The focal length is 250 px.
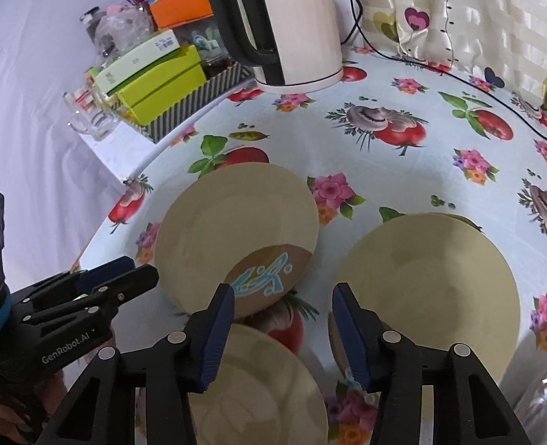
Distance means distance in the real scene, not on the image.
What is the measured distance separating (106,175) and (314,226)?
1055mm

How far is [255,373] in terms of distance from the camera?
0.479 ft

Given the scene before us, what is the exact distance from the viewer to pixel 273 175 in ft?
0.724

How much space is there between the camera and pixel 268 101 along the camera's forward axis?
1.076 feet

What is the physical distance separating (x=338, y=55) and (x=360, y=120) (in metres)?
0.132

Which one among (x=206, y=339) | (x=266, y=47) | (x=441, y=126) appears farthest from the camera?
(x=266, y=47)

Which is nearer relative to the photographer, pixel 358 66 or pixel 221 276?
pixel 221 276

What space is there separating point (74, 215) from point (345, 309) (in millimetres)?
1162

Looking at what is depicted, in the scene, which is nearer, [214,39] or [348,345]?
[348,345]

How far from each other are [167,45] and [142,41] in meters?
0.298

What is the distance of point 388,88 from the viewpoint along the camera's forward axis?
0.291 metres

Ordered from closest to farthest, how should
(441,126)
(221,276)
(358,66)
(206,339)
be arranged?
(206,339)
(221,276)
(441,126)
(358,66)

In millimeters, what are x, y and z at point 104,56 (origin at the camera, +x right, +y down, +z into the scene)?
(-573, -556, 538)

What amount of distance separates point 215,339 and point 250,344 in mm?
82

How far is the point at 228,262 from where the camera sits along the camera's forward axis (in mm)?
195

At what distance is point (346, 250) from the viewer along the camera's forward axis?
0.607 ft

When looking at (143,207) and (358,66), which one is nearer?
(143,207)

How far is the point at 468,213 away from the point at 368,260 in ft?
0.371

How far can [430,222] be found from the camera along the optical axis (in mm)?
161

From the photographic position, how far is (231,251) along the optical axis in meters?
0.200

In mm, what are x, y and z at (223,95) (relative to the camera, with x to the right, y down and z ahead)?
(-90, -226, 393)

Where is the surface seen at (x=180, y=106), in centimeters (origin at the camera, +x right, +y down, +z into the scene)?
(-15.0, -18.6, 34.5)

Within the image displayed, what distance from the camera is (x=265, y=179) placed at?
0.223 m
